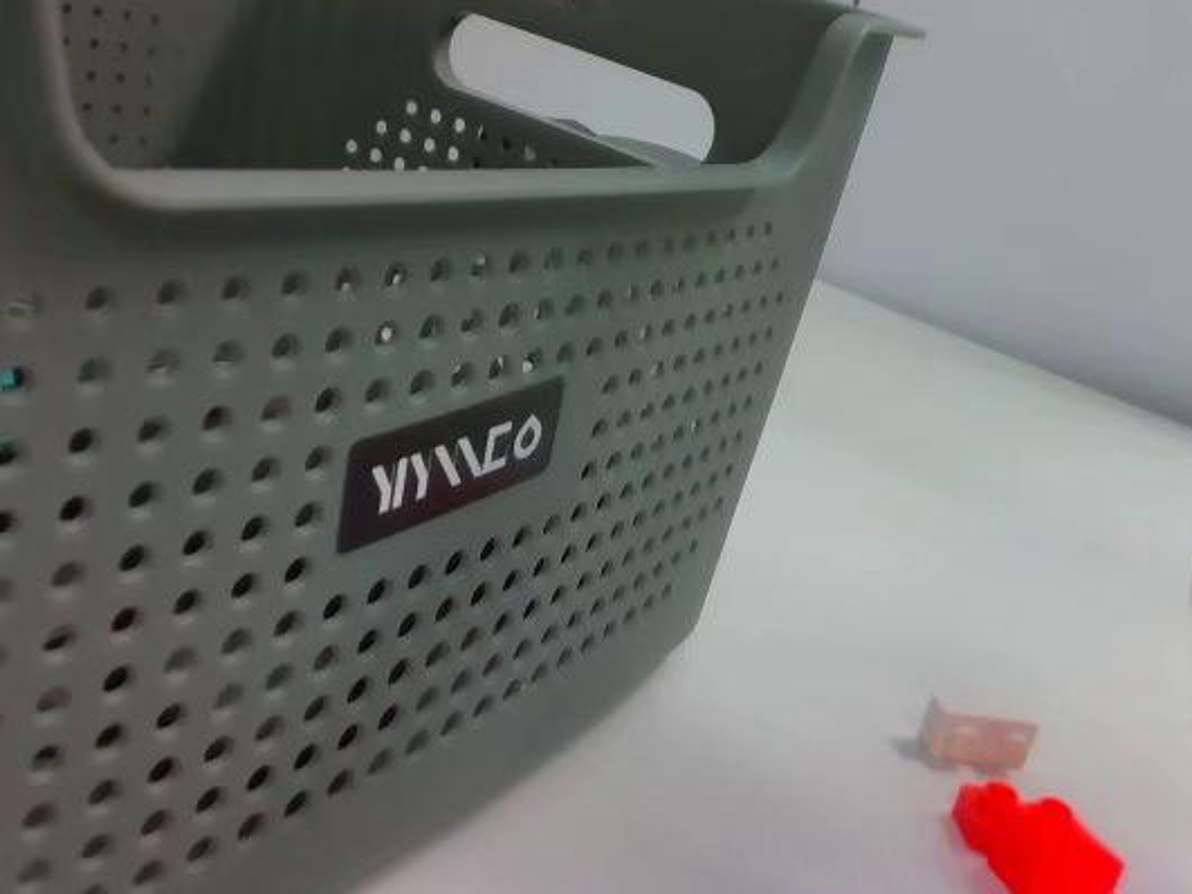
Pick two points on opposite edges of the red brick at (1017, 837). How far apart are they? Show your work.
Actual size ~ 3.5 cm
Edge pixels: (959, 837), (1096, 837)
Apparent size = 1096 - 959 = 137 px
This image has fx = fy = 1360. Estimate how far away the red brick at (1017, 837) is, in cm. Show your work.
Depth = focal length * actual size / apparent size = 1360 * 3.5 / 137 = 34.7 cm
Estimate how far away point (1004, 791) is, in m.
0.36
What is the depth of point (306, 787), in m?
0.25
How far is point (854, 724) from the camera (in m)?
0.41
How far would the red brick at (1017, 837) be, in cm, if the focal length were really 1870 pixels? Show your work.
Depth = focal length * actual size / apparent size = 1870 * 3.5 / 137 = 47.8 cm
